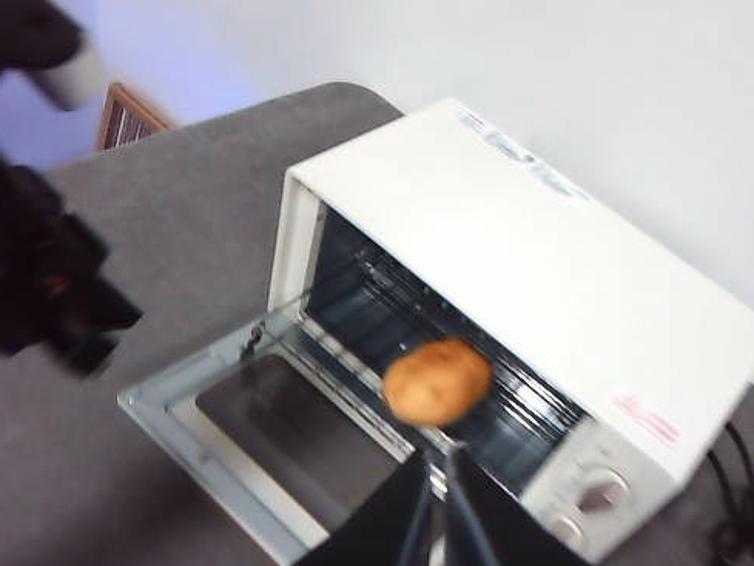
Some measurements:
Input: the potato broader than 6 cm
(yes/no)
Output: yes
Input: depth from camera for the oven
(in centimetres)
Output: 49.8 cm
